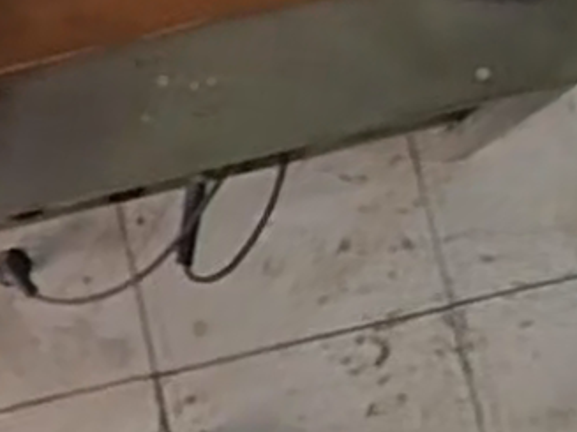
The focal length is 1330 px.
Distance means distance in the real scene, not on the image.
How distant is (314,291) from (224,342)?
0.101 metres

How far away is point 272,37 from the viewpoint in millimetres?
715

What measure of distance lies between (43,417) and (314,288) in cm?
29.3

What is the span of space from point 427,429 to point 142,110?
674 mm

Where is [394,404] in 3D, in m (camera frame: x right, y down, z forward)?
(0.102, 0.182, 1.305)

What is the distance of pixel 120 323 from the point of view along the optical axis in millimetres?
1305

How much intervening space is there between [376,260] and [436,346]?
0.101 meters

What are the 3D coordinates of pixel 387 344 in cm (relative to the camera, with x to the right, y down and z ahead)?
(9.6, 12.5, 130.5)

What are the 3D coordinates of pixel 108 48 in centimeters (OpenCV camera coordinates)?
(-9.8, -9.1, 71.8)

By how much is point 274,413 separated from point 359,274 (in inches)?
6.21

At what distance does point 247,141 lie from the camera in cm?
73.1

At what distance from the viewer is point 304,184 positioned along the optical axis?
130.1 centimetres

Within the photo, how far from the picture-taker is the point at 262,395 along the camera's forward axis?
129.5 cm

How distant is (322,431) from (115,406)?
0.662ft

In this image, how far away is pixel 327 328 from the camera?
4.273ft

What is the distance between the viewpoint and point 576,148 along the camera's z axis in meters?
1.308

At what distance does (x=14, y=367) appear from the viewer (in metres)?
1.300

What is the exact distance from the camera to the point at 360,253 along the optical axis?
131.2cm
